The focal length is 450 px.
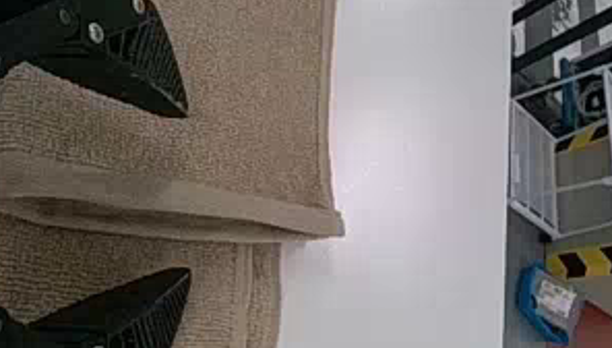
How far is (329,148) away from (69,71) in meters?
0.163

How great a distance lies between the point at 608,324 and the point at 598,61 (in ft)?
4.492

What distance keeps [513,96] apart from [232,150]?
2.181m

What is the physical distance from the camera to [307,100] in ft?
0.895

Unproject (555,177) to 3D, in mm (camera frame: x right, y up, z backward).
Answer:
(1198, -14, -2046)

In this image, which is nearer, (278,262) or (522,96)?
(278,262)

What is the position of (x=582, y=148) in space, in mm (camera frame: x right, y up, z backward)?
(1338, 127, -2052)

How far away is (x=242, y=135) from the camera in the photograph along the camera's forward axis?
0.792ft

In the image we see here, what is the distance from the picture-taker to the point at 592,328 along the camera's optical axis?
203.4 cm

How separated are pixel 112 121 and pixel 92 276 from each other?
0.218ft

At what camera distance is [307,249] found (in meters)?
0.255

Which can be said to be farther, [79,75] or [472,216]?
[472,216]

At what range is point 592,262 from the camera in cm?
179.6

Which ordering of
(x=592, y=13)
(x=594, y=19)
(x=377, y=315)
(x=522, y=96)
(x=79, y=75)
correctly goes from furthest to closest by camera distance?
1. (x=592, y=13)
2. (x=522, y=96)
3. (x=594, y=19)
4. (x=377, y=315)
5. (x=79, y=75)

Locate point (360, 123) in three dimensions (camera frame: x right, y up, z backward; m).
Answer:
(0.039, 0.035, -0.313)

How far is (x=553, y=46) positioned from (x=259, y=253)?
2.053 meters

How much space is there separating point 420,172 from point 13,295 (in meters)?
0.257

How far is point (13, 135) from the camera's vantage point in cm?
17.8

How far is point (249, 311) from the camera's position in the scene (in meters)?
0.214

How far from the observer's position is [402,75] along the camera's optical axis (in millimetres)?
356

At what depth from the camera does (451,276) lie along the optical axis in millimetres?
320

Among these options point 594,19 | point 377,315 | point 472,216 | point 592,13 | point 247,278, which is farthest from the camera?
point 592,13

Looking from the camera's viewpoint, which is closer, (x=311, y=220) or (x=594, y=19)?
(x=311, y=220)
